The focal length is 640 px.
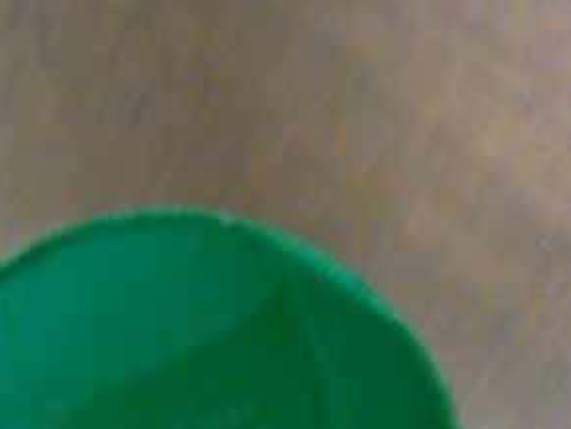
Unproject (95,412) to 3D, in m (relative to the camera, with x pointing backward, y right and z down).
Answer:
(-0.073, -0.022, 0.024)

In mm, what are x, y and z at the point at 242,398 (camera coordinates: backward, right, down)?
(-77, -5, 22)

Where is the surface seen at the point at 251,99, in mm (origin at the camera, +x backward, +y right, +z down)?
(-160, -9, -28)

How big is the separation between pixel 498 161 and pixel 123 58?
0.095 m

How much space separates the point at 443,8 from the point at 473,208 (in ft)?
0.165

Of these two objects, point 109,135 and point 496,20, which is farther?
point 496,20

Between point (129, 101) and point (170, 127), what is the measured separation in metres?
0.012

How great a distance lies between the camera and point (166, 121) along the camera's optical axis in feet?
0.510

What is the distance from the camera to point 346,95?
0.540ft

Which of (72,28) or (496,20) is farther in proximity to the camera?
(496,20)

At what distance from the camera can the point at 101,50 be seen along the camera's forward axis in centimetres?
15.4

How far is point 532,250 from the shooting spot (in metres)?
0.169

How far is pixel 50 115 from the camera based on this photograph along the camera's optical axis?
15.0 cm

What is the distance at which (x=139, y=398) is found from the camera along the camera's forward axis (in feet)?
0.245

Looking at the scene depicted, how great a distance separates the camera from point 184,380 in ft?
0.250

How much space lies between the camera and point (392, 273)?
6.36 inches

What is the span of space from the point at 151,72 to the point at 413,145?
0.067m

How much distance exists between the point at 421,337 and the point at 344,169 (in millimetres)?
44

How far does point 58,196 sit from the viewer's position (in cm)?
14.8

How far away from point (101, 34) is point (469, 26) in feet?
0.300
